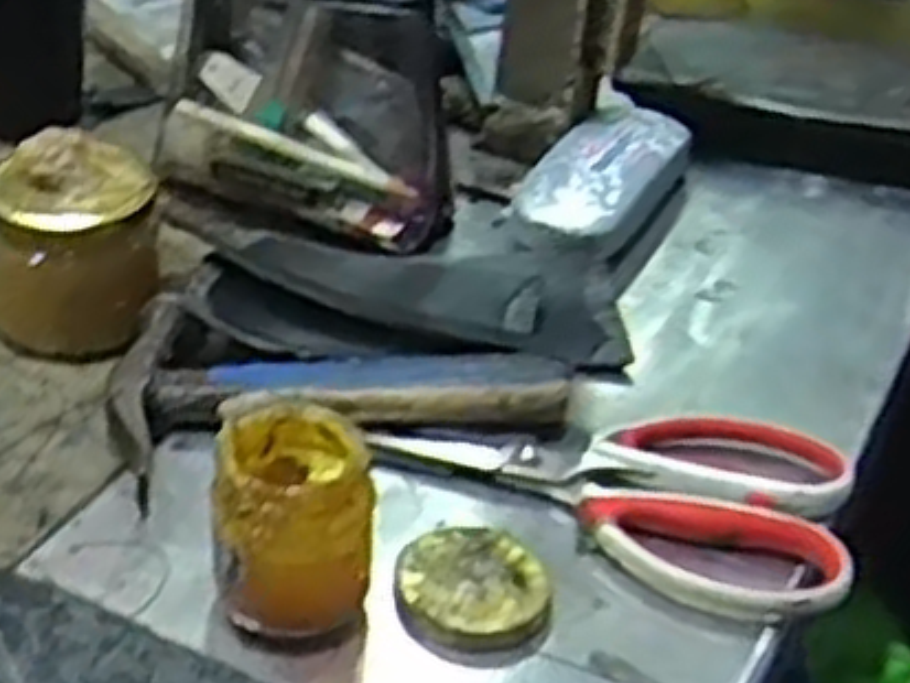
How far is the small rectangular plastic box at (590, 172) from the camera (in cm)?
82.0
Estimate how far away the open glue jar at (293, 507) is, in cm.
53.4
